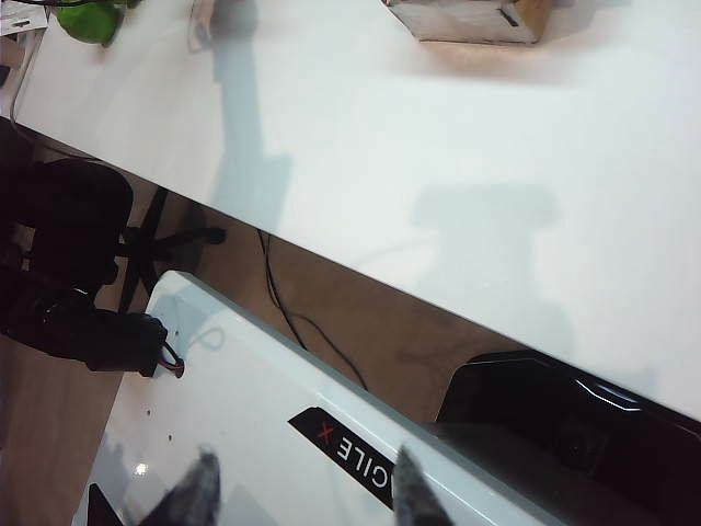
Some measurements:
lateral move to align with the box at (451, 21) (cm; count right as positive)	6.4
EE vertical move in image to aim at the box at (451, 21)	up
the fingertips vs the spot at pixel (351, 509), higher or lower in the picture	higher
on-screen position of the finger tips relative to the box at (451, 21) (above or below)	below
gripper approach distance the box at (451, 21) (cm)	29.5
